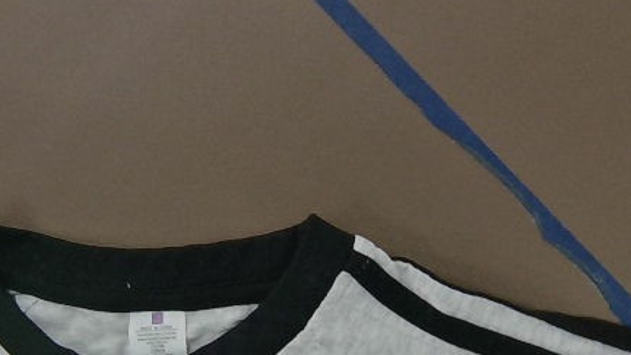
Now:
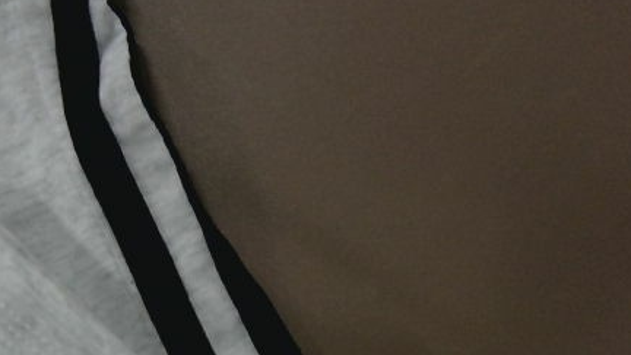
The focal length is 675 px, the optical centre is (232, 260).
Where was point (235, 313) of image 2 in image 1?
out of view
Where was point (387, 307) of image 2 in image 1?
out of view
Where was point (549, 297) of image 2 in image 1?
out of view
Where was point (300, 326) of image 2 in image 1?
out of view
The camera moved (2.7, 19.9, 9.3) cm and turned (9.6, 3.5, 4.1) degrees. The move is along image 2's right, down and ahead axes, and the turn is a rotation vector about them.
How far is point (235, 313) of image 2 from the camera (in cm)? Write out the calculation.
Match in image 1: out of view, so can't triangulate
Estimated depth ≈ 17.5 cm
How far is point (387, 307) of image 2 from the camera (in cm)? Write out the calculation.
Match in image 1: out of view, so can't triangulate
Estimated depth ≈ 17.4 cm
